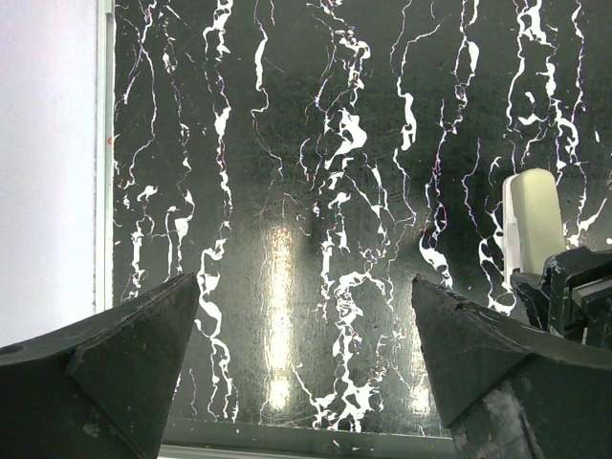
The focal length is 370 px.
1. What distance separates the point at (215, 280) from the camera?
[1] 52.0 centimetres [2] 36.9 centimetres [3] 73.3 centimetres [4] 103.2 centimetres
2
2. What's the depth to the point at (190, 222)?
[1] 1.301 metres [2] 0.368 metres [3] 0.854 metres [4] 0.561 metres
2
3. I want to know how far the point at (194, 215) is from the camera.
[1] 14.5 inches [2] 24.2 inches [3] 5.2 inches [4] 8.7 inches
1
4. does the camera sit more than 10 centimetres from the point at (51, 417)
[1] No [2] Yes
1
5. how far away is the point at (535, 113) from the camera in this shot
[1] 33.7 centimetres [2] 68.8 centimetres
1
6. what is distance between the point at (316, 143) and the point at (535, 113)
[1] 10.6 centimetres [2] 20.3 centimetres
2
